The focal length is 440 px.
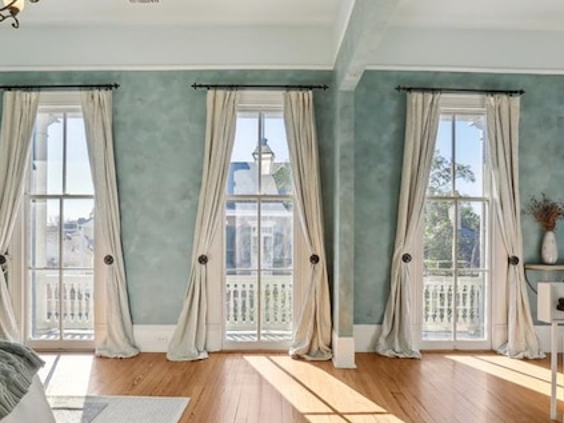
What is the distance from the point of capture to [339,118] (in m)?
4.43

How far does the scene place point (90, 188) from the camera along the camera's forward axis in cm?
493

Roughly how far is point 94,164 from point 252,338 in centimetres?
254

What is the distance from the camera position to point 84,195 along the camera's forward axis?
16.1 feet

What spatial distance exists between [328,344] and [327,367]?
0.37 m

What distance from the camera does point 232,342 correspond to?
4.79 metres

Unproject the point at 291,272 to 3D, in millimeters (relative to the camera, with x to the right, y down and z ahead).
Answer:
(102, 682, 4849)

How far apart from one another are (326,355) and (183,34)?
3.74m

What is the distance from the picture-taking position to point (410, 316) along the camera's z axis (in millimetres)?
4688

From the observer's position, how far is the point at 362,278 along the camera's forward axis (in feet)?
15.8

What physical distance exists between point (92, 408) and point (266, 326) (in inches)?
82.6

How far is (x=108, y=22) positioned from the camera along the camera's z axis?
4851 mm

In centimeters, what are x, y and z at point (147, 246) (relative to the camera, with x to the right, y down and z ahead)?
(-147, 38, 482)

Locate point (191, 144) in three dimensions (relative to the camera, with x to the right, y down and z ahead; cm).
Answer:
(-99, -72, 489)

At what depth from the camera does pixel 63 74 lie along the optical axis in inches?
195

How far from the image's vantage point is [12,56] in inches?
194

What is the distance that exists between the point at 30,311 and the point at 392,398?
3940 millimetres

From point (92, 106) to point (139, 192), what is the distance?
3.41ft
